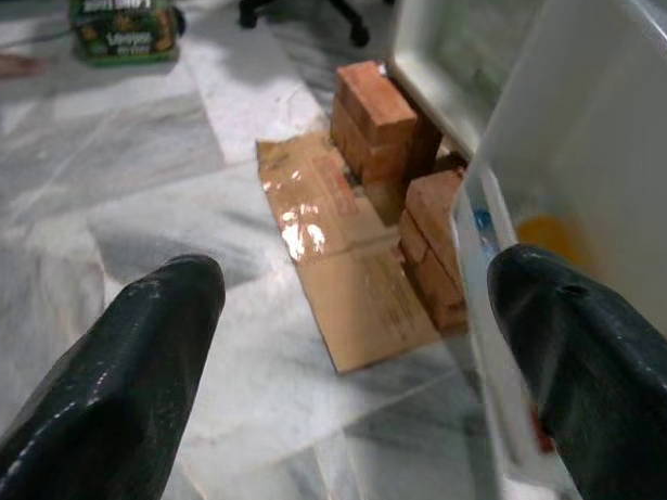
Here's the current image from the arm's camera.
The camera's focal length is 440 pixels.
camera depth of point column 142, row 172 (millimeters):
990
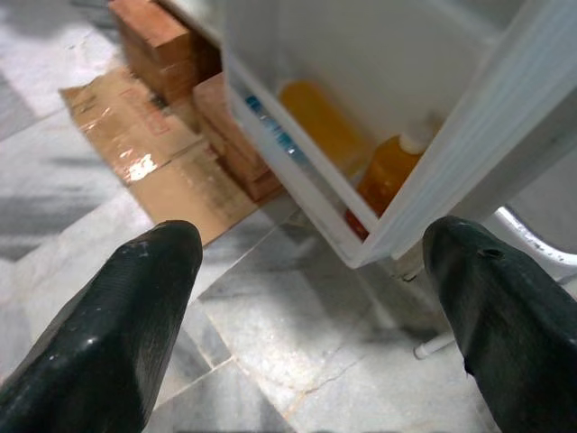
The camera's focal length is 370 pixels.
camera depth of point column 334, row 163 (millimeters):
460
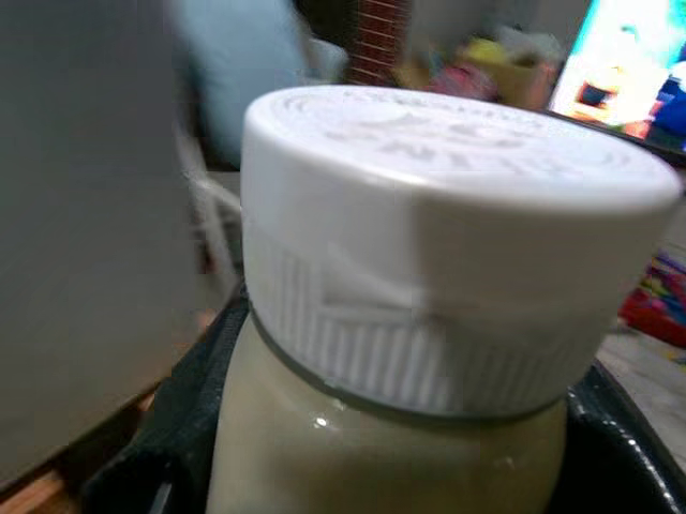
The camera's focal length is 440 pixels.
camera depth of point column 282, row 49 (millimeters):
965
